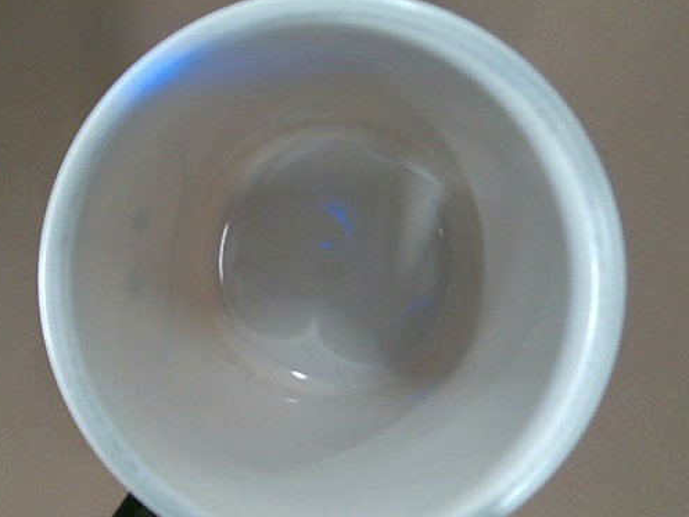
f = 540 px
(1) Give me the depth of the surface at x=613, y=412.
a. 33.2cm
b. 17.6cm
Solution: b. 17.6cm
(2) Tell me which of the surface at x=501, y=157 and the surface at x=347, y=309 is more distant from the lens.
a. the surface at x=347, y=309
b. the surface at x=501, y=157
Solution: a. the surface at x=347, y=309
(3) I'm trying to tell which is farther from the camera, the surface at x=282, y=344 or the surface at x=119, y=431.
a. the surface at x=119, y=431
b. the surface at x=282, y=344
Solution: b. the surface at x=282, y=344
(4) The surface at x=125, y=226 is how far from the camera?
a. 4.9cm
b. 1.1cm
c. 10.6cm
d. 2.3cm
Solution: c. 10.6cm
